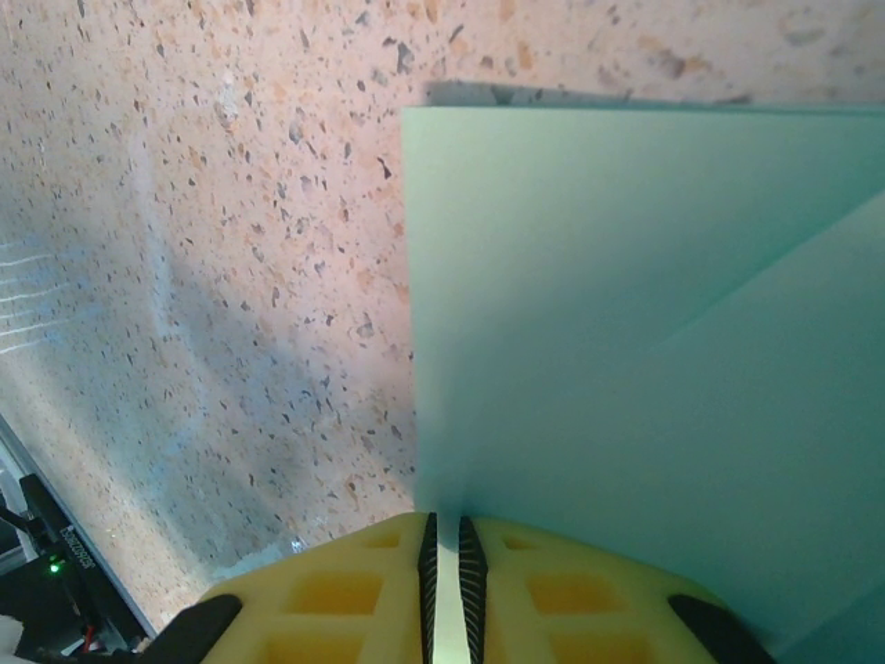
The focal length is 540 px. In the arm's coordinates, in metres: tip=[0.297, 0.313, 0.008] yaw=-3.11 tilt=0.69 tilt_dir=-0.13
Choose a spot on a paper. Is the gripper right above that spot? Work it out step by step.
Paper: at (622, 277)
Where the gripper would land: (462, 529)
Offset right in the picture ~ 0.025 m
Offset up in the picture ~ 0.049 m
Picture right, in the arm's axes = (cos(yaw), sin(yaw)) = (cos(-3.11), sin(-3.11)) = (-1.000, -0.032)
Picture up, in the arm's axes = (-sin(yaw), cos(yaw)) = (0.032, -1.000)
Move = offset right * picture right + offset up * picture up = 0.025 * (-1.000, -0.032) + 0.049 * (0.032, -1.000) = (-0.023, -0.050) m
New position = tip + move = (0.297, 0.313) + (-0.023, -0.050) = (0.274, 0.263) m
Length of the move = sqrt((-0.023)**2 + (-0.050)**2) = 0.055 m
Lined up (within 0.02 m)? 0.055 >= 0.02, so no
